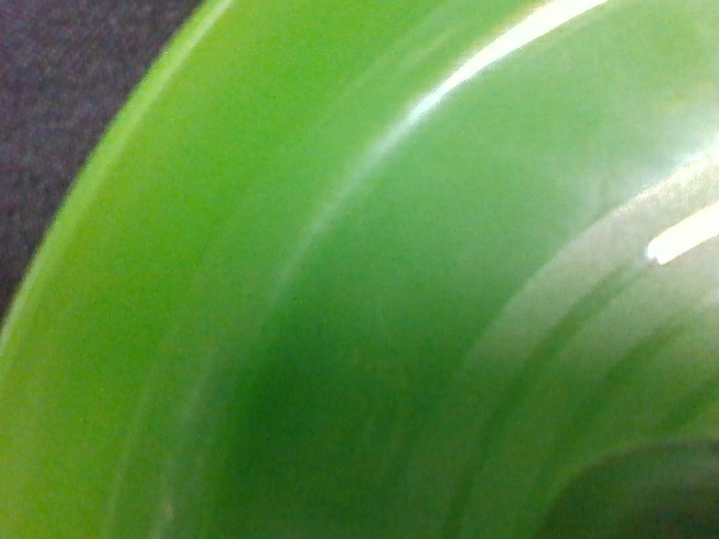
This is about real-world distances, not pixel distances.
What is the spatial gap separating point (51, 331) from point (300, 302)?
2.5 centimetres

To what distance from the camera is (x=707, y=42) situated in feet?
0.273

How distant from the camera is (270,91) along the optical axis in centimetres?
7.3

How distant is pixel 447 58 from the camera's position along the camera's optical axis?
0.081m

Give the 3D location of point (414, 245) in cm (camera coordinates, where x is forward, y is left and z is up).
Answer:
(8.4, -0.6, 0.3)

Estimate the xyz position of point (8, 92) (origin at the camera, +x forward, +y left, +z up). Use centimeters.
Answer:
(8.8, 3.7, 1.8)

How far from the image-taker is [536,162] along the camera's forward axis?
8.4cm

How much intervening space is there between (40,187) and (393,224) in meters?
0.037

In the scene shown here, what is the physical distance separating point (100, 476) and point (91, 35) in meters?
0.045

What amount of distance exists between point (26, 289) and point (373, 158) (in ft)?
0.115

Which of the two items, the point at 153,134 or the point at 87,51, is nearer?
the point at 153,134

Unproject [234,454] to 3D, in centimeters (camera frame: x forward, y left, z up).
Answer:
(8.4, 1.3, -1.9)

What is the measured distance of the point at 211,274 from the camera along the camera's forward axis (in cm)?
7.9

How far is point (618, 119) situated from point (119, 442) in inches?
2.30

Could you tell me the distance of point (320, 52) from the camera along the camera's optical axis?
2.92 inches

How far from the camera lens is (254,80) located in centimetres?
7.1

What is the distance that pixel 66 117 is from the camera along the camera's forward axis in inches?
3.44

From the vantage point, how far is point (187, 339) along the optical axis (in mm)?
79
